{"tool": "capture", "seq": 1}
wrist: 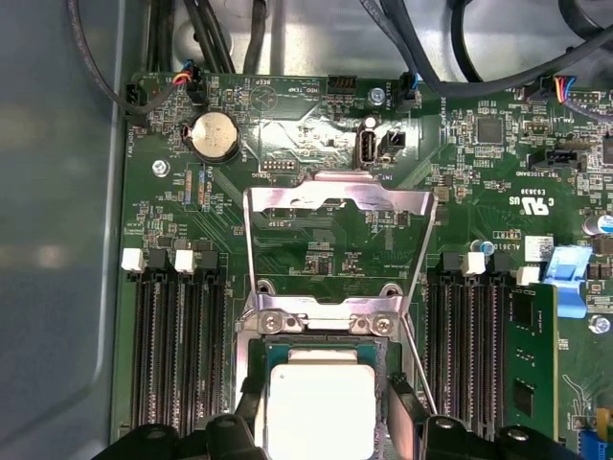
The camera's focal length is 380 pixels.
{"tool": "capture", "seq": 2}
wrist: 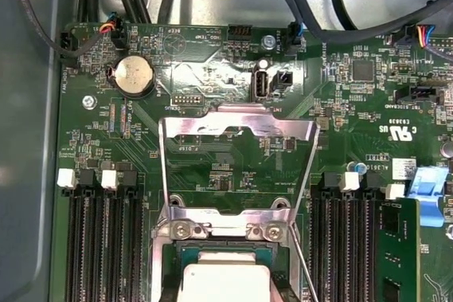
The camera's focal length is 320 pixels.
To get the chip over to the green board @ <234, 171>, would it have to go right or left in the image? left
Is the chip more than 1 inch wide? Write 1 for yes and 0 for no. 0
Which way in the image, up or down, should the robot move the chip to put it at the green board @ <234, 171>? down
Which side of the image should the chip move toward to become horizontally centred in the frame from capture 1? left
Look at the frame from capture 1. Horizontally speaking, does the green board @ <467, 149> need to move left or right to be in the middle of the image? left
